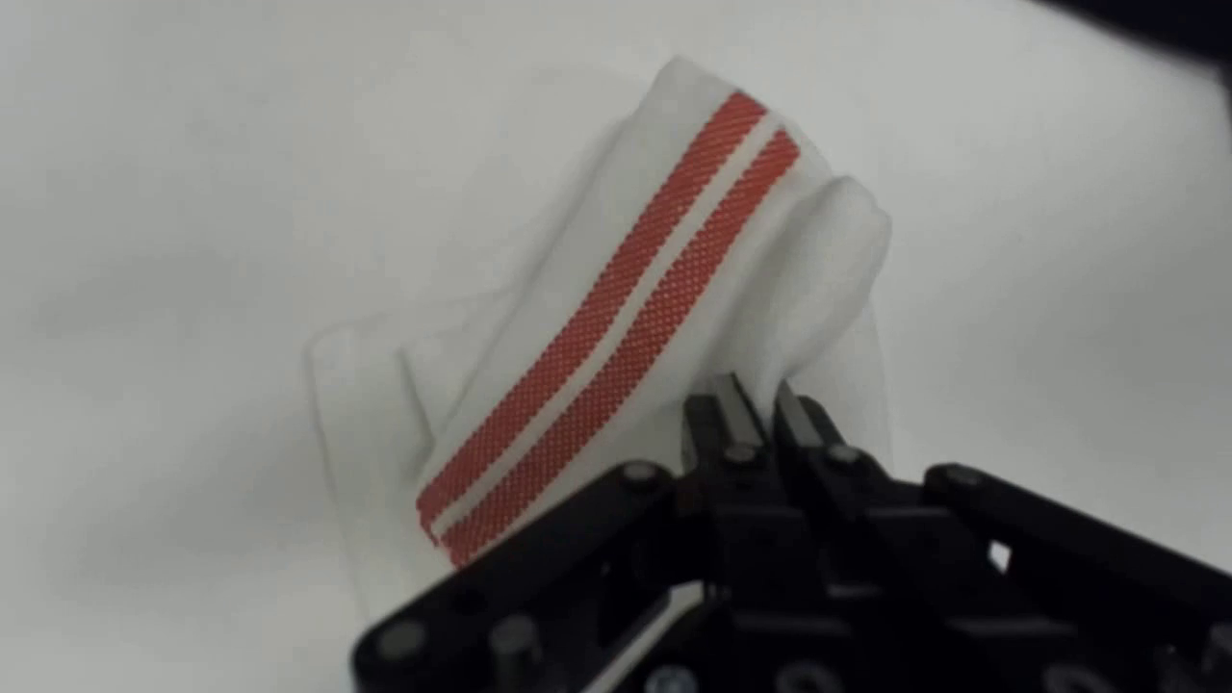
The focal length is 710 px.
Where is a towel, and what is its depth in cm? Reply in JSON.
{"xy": [690, 275], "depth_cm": 19.5}
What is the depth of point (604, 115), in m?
0.25
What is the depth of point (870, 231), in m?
0.18
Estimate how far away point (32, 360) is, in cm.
23.6
